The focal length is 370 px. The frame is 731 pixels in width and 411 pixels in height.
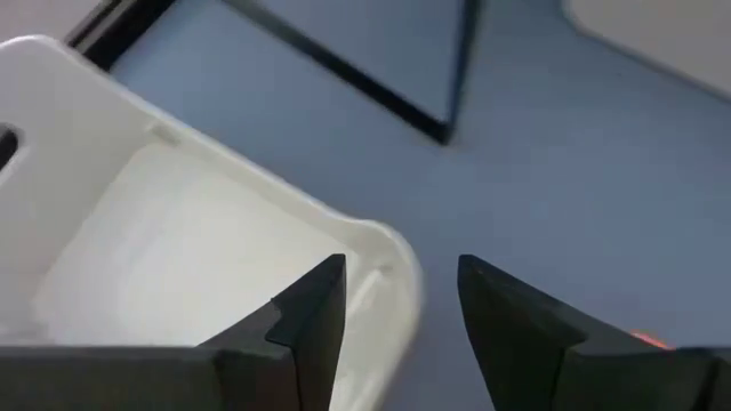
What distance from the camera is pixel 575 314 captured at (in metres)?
0.067

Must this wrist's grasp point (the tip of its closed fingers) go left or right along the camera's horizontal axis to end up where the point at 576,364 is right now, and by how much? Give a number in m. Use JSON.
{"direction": "right", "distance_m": 0.020}

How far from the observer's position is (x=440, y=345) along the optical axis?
0.177m

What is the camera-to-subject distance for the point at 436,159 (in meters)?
0.198

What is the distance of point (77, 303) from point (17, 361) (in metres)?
0.210

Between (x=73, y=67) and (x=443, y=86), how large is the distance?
0.589 ft

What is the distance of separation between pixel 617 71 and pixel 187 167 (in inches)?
9.63

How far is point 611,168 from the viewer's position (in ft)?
0.610

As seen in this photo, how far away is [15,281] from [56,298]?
0.065 feet

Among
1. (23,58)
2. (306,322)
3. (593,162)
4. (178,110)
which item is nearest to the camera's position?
(306,322)

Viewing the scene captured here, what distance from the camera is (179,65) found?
0.233 meters

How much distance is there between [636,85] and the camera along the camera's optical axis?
0.194m

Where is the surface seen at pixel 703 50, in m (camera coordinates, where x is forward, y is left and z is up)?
(0.194, -0.177, 0.084)

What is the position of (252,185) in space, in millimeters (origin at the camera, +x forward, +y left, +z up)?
(201, 63, 13)

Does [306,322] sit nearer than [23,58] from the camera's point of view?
Yes

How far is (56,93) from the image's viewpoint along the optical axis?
0.165 m

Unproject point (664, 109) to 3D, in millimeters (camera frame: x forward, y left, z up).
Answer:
(190, -153, 52)

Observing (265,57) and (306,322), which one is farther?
(265,57)

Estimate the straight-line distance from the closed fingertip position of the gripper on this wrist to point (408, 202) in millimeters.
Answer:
89

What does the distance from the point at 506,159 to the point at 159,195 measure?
193mm

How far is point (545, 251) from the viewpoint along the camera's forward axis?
0.592 feet

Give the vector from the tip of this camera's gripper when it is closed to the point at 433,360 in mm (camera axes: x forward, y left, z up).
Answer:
(66, -21, -53)

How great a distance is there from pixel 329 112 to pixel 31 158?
145 mm

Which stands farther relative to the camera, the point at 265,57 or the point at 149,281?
the point at 265,57

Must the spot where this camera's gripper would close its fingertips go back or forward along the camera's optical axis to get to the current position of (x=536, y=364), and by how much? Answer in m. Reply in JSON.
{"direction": "back", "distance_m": 0.045}

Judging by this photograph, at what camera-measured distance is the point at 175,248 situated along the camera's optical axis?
0.201m

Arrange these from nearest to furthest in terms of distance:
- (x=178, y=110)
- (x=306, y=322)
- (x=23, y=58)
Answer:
1. (x=306, y=322)
2. (x=23, y=58)
3. (x=178, y=110)
